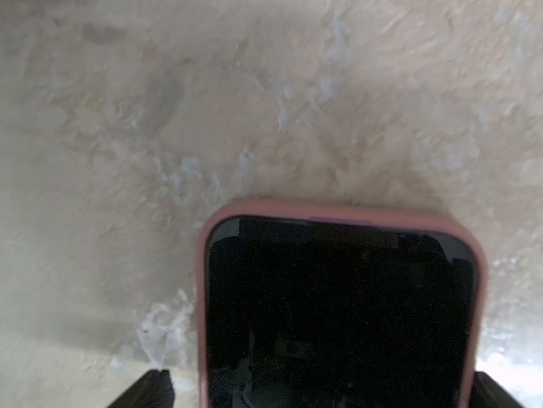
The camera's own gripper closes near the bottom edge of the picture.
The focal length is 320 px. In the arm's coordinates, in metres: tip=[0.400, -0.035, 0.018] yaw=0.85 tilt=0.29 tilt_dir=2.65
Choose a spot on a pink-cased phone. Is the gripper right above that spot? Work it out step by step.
Pink-cased phone: pixel (339, 349)
Going straight down, the gripper lands at: (319, 387)
Gap right in the image: about 0.006 m
Gap up in the image: about 0.017 m
Image right, in the arm's axes = (cos(yaw), sin(yaw)) = (cos(0.85), sin(0.85)) = (0.660, 0.751)
Image up, in the arm's axes = (-sin(yaw), cos(yaw)) = (-0.751, 0.660)
Move = gap right * image right + gap up * image up = 0.006 * (0.660, 0.751) + 0.017 * (-0.751, 0.660) = (-0.009, 0.016) m
Target = tip + move = (0.400, -0.035) + (-0.009, 0.016) = (0.391, -0.019) m
Distance to move = sqrt((-0.009)^2 + 0.016^2) = 0.018 m
Lined up (within 0.02 m)? 0.018 < 0.02, so yes
